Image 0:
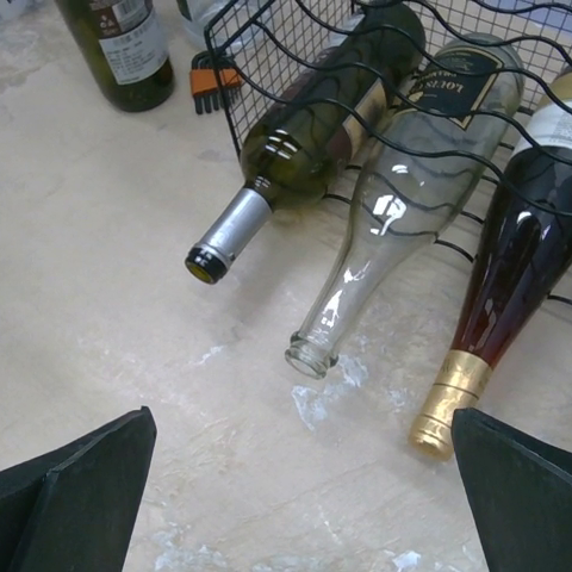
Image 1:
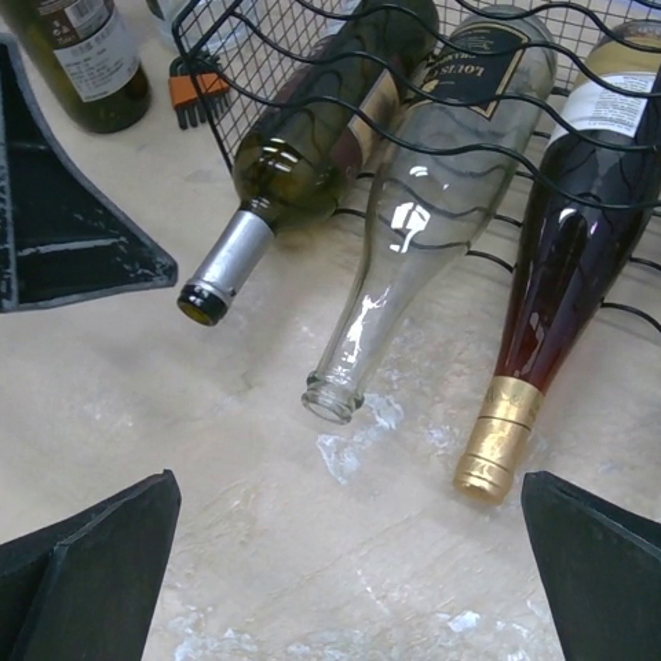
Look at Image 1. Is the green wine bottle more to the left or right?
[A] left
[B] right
[A]
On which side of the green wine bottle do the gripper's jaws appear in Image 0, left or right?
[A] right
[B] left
[A]
